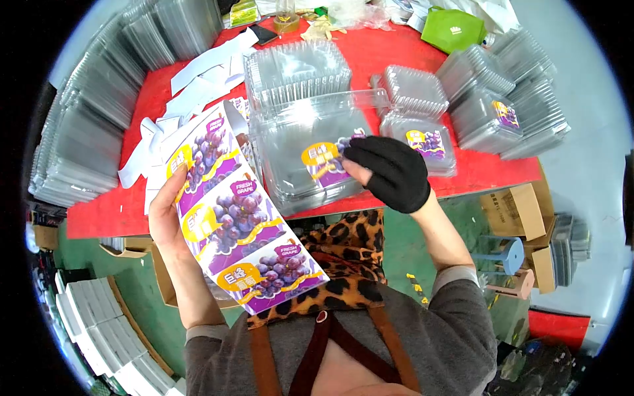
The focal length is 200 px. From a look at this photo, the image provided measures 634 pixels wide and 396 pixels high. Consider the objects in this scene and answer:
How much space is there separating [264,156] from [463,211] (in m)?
1.88

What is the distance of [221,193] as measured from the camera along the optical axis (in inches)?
6.39

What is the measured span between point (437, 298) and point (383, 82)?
511 millimetres

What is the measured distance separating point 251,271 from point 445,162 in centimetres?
48.5

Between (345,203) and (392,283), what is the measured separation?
1.24m

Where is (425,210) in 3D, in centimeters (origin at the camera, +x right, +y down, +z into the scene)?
(15.4, 1.6, 30.3)

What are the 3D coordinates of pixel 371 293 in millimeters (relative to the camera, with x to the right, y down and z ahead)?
(62, 141, 281)

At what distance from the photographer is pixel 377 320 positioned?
0.720ft

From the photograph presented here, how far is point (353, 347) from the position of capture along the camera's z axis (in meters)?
0.17

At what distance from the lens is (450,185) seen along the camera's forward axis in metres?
0.50

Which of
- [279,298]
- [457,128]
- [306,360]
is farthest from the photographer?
[457,128]

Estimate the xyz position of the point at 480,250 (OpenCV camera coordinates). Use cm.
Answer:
(143.1, 47.6, 150.1)

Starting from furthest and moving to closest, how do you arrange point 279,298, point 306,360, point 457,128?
point 457,128
point 279,298
point 306,360

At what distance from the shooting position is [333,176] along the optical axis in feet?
0.85

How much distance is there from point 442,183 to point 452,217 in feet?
4.18

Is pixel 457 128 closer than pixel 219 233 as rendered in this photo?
No

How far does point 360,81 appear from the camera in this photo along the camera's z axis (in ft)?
1.78

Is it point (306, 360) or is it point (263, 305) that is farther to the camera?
point (263, 305)

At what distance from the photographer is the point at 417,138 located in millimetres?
446

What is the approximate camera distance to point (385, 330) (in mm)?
200

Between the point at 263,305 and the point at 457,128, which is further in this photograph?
the point at 457,128

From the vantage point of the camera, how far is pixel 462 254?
1.071ft

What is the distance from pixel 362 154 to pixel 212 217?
18.7 centimetres
